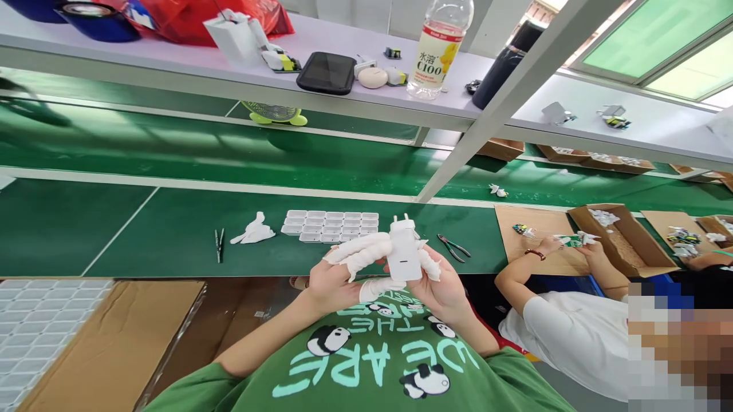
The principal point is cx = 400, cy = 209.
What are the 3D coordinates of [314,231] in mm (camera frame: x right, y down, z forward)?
(-270, 93, 565)

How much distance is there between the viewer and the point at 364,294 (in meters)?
0.183

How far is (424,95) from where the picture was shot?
36.2 cm

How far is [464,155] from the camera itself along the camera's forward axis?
1.461 feet

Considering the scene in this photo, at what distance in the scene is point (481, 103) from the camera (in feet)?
1.168

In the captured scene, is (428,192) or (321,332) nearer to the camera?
(321,332)

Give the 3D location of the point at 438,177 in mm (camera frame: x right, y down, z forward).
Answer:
(120, -131, 559)

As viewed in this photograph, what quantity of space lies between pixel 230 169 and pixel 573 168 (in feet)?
6.190

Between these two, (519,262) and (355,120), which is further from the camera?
(355,120)

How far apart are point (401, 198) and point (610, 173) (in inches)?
58.25

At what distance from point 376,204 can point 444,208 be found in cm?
28.3

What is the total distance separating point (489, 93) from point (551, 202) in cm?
87.5

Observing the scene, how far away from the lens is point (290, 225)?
1.824 feet

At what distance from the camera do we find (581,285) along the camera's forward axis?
2.870ft

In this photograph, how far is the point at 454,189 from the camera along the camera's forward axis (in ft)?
2.719

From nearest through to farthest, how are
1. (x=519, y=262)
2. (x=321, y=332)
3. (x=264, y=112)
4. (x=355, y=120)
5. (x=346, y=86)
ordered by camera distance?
1. (x=321, y=332)
2. (x=346, y=86)
3. (x=519, y=262)
4. (x=264, y=112)
5. (x=355, y=120)

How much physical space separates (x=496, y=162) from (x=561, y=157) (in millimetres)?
400

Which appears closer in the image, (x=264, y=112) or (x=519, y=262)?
(x=519, y=262)

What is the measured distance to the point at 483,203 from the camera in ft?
2.673

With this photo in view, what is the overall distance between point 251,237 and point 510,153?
124.0cm

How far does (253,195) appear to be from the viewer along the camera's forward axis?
0.594 m

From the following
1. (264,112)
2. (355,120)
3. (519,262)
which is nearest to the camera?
(519,262)

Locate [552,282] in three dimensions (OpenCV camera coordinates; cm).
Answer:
(70.7, 45.6, 82.8)
